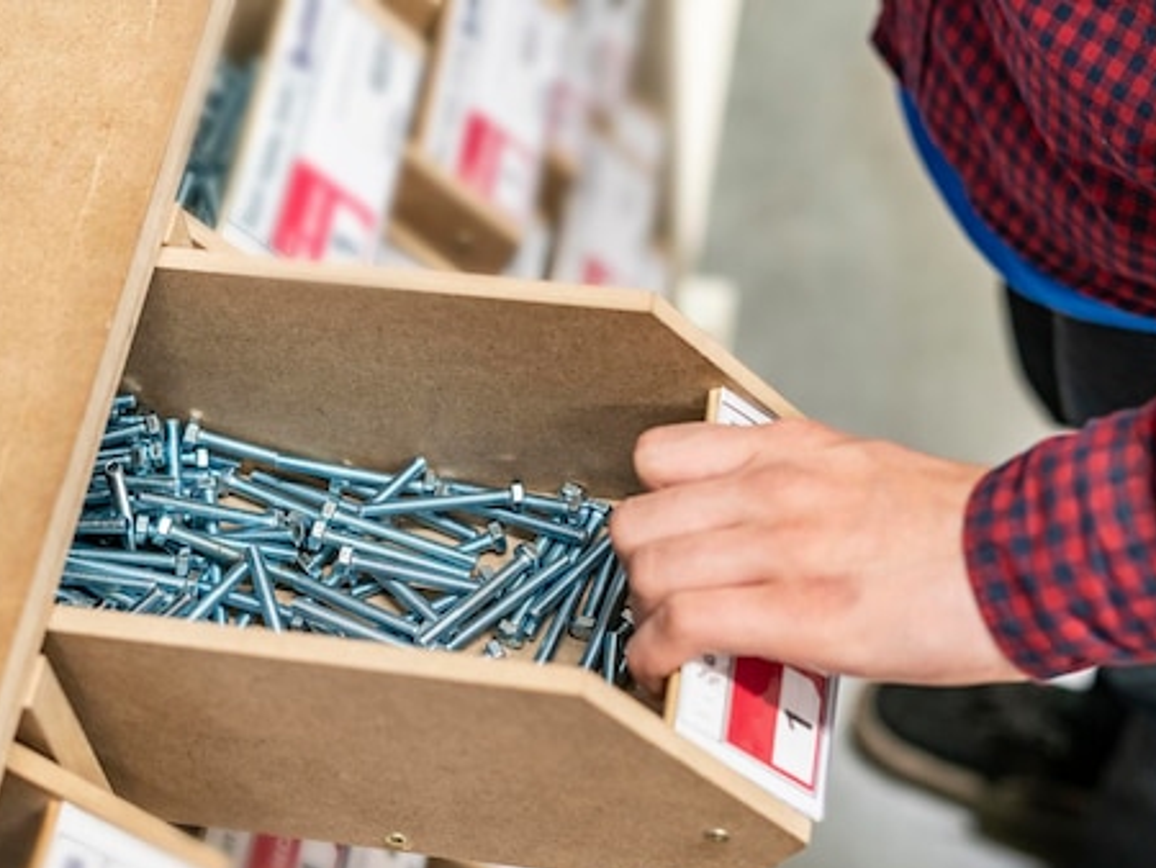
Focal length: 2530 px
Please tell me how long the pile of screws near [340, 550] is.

about 20.3 cm

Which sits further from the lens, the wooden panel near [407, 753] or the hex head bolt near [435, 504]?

the hex head bolt

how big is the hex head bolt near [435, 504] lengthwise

about 5.8 cm

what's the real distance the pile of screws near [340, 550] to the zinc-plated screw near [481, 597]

about 5.7 cm

